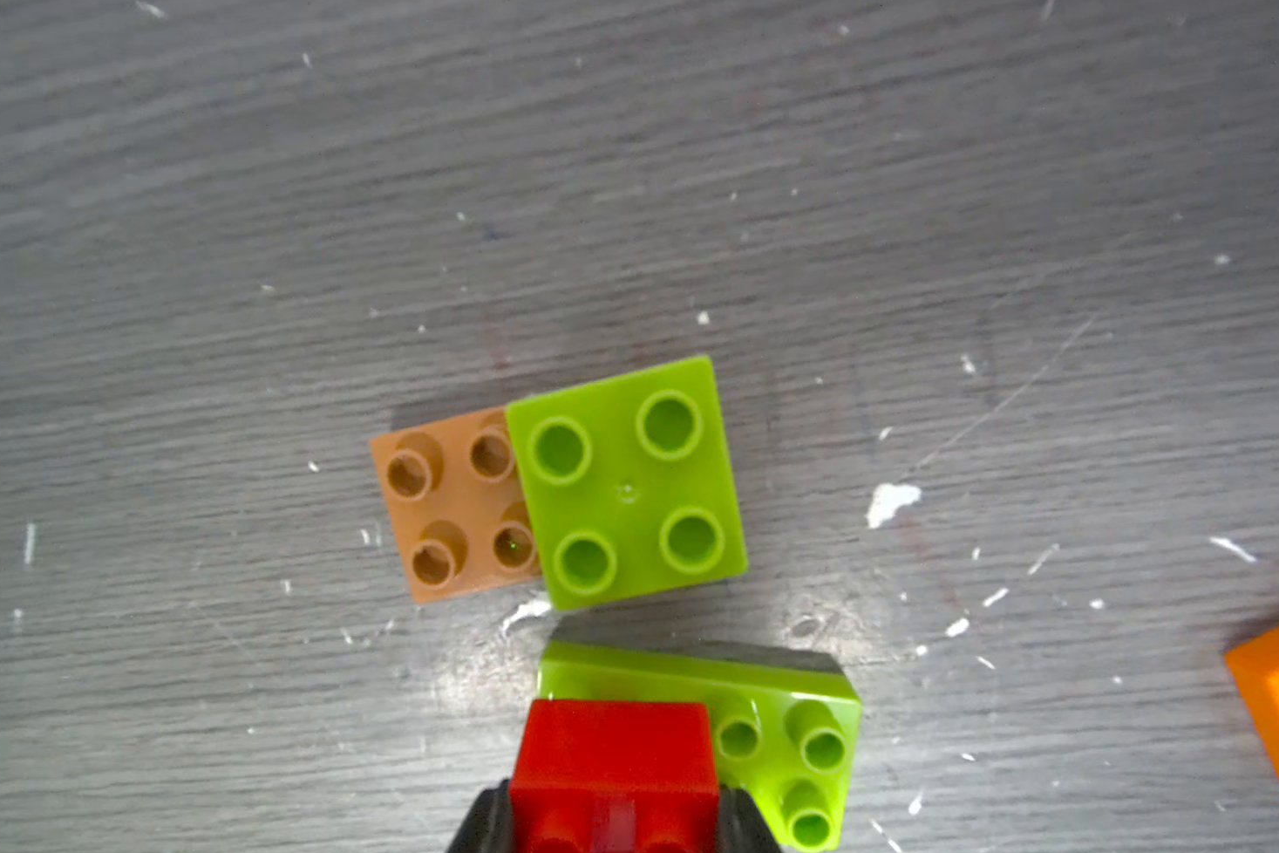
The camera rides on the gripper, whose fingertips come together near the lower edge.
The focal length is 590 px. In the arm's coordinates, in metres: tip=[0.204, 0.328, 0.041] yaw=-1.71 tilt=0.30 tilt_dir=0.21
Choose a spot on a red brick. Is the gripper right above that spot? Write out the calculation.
Red brick: at (615, 745)
Spot straight below the gripper: (638, 816)
Error right in the image ≈ -0.004 m
Error up in the image ≈ 0.011 m
Image right, in the arm's axes = (cos(yaw), sin(yaw)) = (cos(-1.71), sin(-1.71)) = (-0.139, -0.990)
Image up, in the arm's axes = (-sin(yaw), cos(yaw)) = (0.990, -0.139)
Move = error right * image right + error up * image up = -0.004 * (-0.139, -0.990) + 0.011 * (0.990, -0.139) = (0.011, 0.002) m
New position = tip + move = (0.204, 0.328) + (0.011, 0.002) = (0.215, 0.330) m
Distance to move = sqrt(0.011^2 + 0.002^2) = 0.011 m
Lined up (within 0.02 m)? 0.011 < 0.02, so yes
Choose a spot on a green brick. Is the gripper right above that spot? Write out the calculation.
Green brick: at (779, 726)
Spot straight below the gripper: (638, 816)
Error right in the image ≈ 0.025 m
Error up in the image ≈ 0.004 m
Image right, in the arm's axes = (cos(yaw), sin(yaw)) = (cos(-1.71), sin(-1.71)) = (-0.139, -0.990)
Image up, in the arm's axes = (-sin(yaw), cos(yaw)) = (0.990, -0.139)
Move = error right * image right + error up * image up = 0.025 * (-0.139, -0.990) + 0.004 * (0.990, -0.139) = (0.000, -0.025) m
New position = tip + move = (0.204, 0.328) + (0.000, -0.025) = (0.204, 0.303) m
Distance to move = sqrt(0.000^2 + (-0.025)^2) = 0.025 m
Lined up (within 0.02 m)? 0.025 >= 0.02, so no
